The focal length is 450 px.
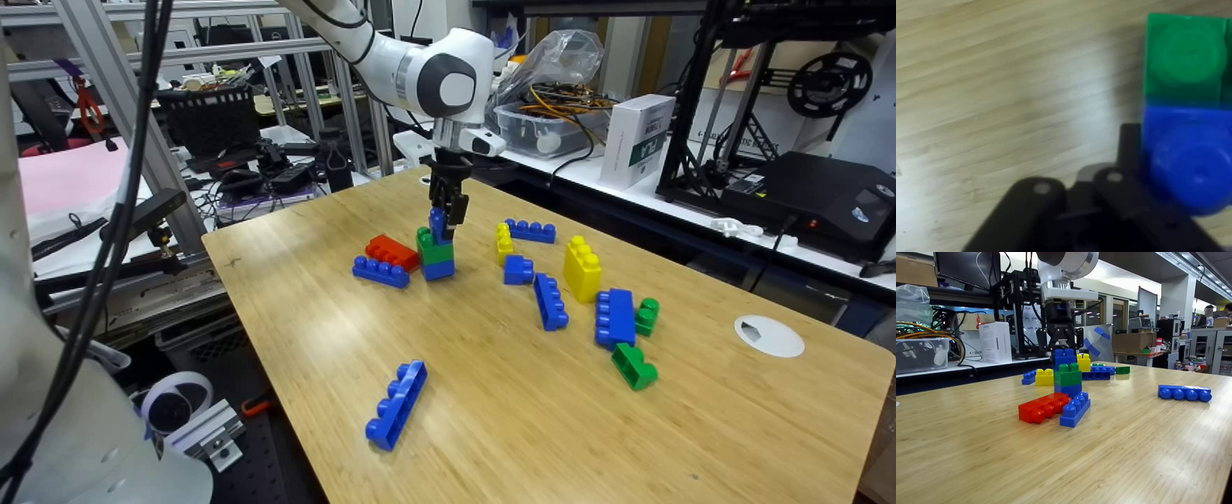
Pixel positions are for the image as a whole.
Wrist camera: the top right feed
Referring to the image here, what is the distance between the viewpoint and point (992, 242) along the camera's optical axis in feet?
0.328

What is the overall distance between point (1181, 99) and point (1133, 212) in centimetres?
7.7

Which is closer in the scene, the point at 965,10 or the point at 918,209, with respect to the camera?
the point at 965,10

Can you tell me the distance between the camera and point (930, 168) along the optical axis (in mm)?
289

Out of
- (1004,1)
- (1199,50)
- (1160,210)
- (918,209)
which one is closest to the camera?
(1160,210)

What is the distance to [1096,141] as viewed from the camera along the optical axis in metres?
0.270

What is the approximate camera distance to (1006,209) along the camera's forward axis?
111mm

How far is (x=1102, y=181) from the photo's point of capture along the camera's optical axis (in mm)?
121

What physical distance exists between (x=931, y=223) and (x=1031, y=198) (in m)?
0.200

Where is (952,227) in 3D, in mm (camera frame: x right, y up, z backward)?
(-65, -60, -294)

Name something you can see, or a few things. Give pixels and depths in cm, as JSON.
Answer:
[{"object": "green brick", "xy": [1220, 62], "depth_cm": 15.5}]

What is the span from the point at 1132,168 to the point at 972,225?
0.186m

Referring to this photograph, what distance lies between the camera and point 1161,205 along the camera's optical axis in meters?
0.101

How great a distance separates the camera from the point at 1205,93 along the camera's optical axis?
0.538 ft

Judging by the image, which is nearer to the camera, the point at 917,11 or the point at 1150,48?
the point at 1150,48

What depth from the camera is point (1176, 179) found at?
12.9 cm

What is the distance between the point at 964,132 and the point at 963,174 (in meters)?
0.026

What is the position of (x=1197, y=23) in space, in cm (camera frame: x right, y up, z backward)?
(4.9, 3.8, -15.9)
